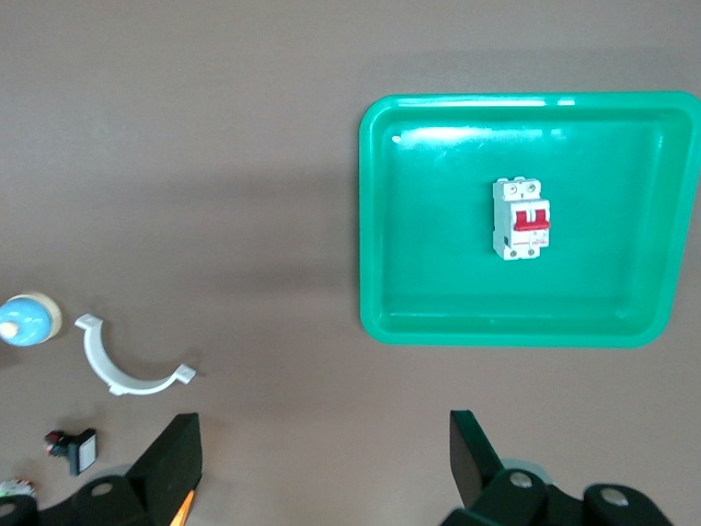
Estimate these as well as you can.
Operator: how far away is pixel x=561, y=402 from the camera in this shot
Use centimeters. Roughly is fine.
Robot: 51 centimeters
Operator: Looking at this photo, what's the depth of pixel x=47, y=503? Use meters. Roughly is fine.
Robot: 0.60 meters
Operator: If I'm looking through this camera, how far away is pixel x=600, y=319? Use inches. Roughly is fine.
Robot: 19 inches
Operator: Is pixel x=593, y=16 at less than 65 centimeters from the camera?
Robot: Yep
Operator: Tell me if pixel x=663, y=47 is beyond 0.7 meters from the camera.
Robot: Nope
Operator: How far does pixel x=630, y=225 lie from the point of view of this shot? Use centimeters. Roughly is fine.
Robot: 45 centimeters
